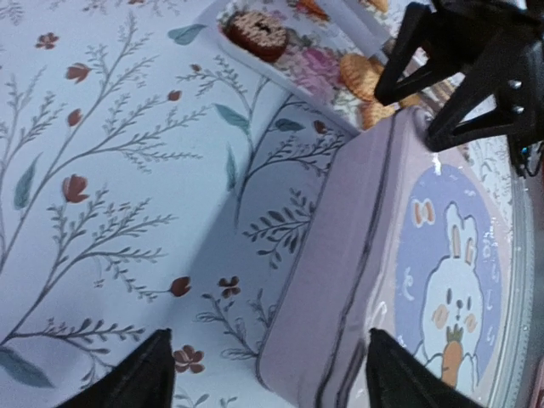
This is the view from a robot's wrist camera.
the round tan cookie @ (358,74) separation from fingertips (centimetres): 22
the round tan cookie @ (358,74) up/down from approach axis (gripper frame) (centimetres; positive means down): -9
